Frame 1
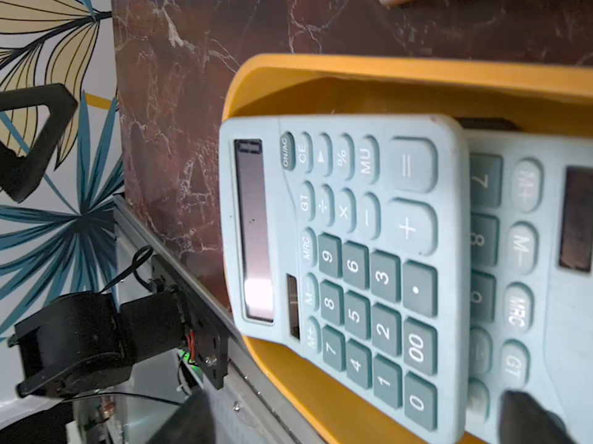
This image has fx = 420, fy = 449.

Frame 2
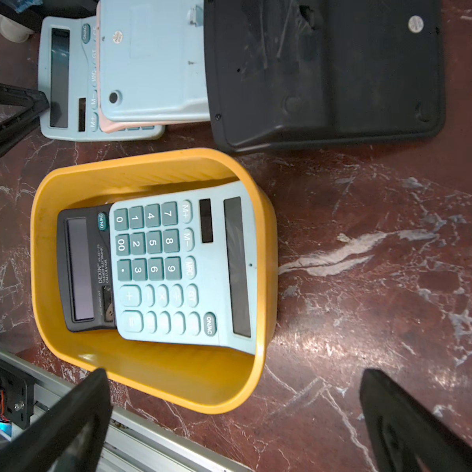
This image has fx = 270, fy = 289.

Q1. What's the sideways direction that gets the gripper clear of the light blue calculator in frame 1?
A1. left

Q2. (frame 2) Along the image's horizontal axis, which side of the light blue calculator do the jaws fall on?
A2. right

